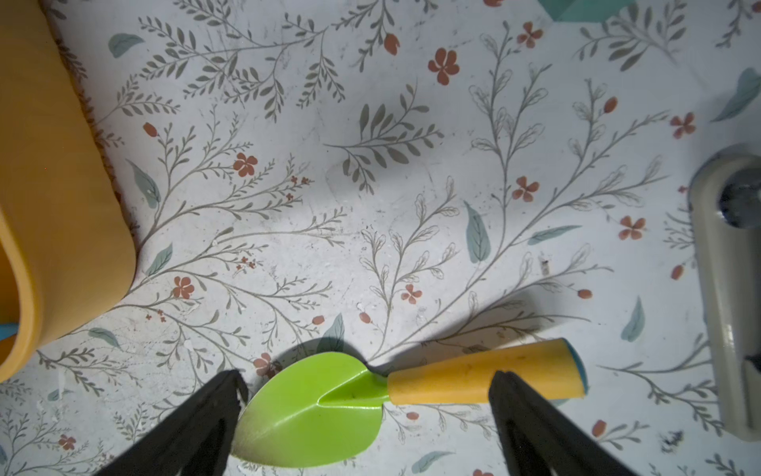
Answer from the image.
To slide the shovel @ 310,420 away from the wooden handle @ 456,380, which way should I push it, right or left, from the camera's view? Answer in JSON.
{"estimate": "left"}
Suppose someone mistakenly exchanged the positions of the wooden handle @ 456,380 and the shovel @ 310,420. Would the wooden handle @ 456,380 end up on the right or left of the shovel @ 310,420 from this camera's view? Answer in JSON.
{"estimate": "left"}
